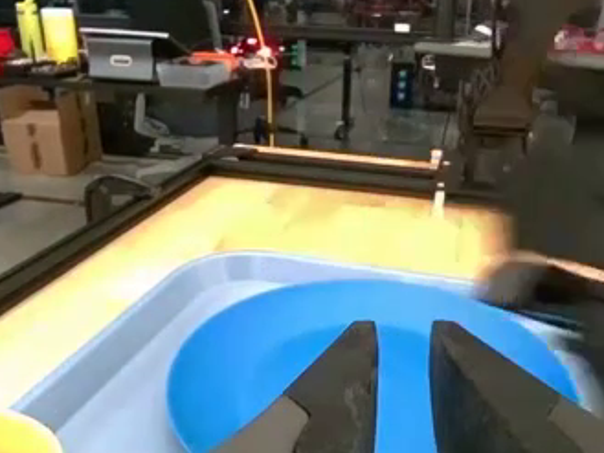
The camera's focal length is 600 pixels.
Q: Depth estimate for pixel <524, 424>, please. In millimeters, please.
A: Approximately 65 mm.
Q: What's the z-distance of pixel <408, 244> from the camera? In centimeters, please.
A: Approximately 61.8 cm.
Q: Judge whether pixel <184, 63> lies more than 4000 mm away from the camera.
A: No.
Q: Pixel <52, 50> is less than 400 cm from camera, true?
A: Yes.
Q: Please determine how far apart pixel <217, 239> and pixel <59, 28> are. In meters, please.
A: Approximately 1.818 m.
